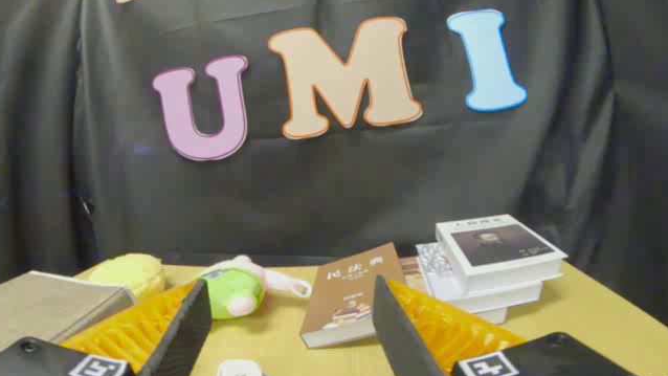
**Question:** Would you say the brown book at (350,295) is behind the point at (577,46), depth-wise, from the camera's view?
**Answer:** no

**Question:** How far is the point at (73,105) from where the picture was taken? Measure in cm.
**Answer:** 93.6

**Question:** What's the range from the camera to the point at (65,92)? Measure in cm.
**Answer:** 89.6

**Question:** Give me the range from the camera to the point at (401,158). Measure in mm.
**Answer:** 898

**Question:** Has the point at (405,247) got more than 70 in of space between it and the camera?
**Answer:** no

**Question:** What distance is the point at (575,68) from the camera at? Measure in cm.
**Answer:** 76.9

